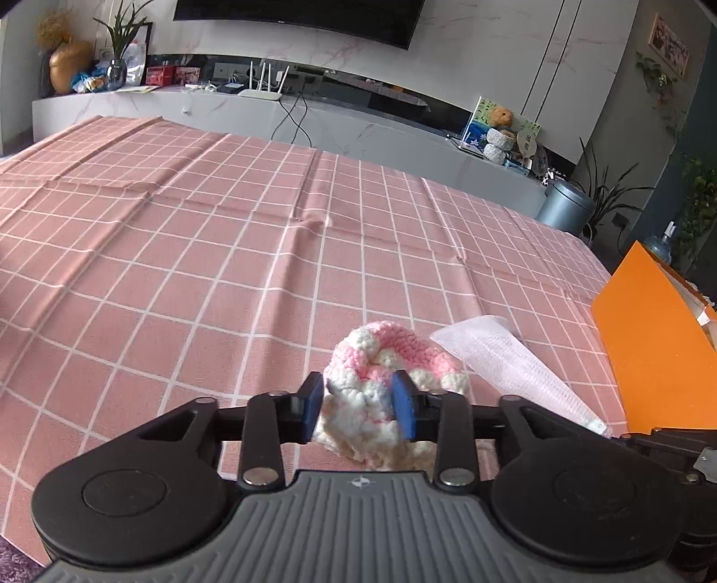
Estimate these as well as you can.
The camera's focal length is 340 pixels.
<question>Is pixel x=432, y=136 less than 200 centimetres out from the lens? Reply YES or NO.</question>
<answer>YES</answer>
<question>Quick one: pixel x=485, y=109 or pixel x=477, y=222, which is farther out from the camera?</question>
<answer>I'd go with pixel x=485, y=109.</answer>
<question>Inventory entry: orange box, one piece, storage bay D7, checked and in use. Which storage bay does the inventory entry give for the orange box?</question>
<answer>The entry gives storage bay D7.</answer>
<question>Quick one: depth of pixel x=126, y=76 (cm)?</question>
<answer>It's 122.5 centimetres away.</answer>
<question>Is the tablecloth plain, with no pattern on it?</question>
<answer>No, it has a grid of pale lines.</answer>
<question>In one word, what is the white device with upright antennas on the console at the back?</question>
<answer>Router</answer>
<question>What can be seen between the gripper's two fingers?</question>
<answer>A pink and white knitted item</answer>
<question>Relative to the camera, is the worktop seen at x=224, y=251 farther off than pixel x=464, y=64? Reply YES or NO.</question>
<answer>NO</answer>
